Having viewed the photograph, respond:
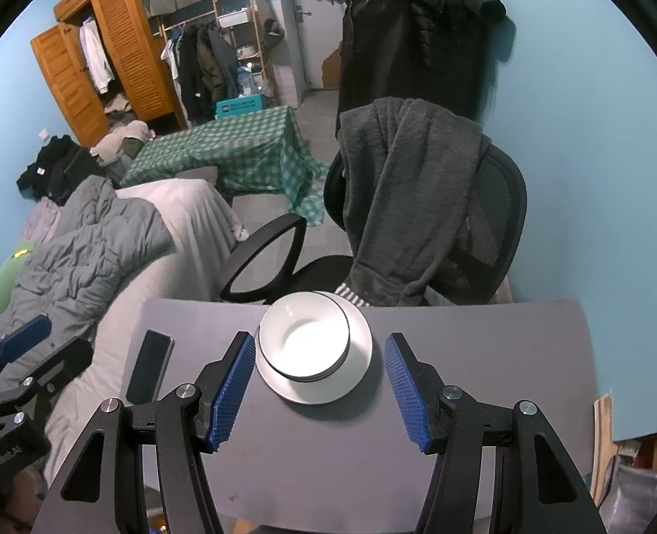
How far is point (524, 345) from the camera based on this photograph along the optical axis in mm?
369

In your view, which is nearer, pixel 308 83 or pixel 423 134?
pixel 423 134

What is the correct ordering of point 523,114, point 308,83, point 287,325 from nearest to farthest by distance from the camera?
point 287,325 < point 523,114 < point 308,83

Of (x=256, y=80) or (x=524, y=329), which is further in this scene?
(x=256, y=80)

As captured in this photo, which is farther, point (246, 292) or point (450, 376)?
point (246, 292)

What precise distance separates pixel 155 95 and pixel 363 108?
1928 mm

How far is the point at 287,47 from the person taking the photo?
159.2cm

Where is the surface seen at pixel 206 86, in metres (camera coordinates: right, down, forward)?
(-0.829, -1.245, 1.452)

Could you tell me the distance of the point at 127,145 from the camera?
1.320 m

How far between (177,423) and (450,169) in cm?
47.6

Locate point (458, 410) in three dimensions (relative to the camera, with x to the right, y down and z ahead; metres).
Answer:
(0.039, 0.042, 0.067)

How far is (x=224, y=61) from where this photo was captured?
4.310 ft

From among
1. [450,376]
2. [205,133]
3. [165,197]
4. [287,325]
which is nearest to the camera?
[287,325]

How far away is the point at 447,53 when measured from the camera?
57.2 cm

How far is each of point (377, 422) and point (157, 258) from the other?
0.852 m

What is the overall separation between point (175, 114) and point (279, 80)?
2.837 feet

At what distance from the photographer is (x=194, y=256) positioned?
0.970 meters

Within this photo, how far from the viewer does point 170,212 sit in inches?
36.41

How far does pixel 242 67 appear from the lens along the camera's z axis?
1407 mm

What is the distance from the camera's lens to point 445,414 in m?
0.071

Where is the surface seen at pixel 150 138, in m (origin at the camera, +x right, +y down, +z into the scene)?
(-1.319, -0.970, 1.575)

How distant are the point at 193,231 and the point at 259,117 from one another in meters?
0.880

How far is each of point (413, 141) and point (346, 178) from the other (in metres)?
0.170
